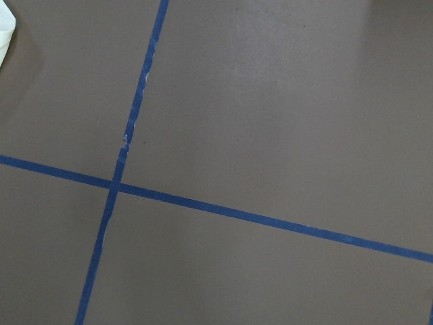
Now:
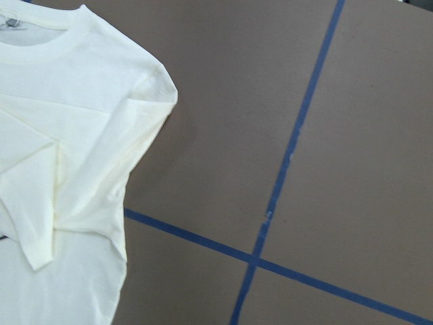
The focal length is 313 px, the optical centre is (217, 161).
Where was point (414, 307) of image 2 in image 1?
[282, 214]
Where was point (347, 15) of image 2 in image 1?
out of view
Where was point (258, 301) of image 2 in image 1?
[121, 226]
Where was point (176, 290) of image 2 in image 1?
[36, 225]
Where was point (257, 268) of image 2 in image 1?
[118, 193]
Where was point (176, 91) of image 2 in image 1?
[14, 18]
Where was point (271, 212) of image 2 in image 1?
[129, 136]
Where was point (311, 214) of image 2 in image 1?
[171, 134]
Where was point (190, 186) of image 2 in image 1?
[41, 118]
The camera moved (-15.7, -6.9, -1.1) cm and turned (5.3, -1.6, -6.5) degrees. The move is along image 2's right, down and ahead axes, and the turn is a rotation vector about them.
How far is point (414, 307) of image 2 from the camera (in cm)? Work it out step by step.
In image 1: (282, 214)
Lens distortion: small
With the camera's turn undone = (282, 214) rotated by (-5.3, 1.6, 6.5) degrees = (284, 252)
Disparity in x = 284 - 414 = -130 px
Pixels from centre = 284 - 217 = 67 px
Depth = (focal length * move right - pixels from centre * move ahead) / disparity = (313 * (-15.7) - 67 * (-1.1)) / (-130) = (-4914.1 - (-73.7)) / (-130) = -4840.4 / (-130) = 37.2 cm
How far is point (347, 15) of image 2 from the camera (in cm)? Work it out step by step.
In image 1: out of view, so can't triangulate
Depth: about 43.0 cm
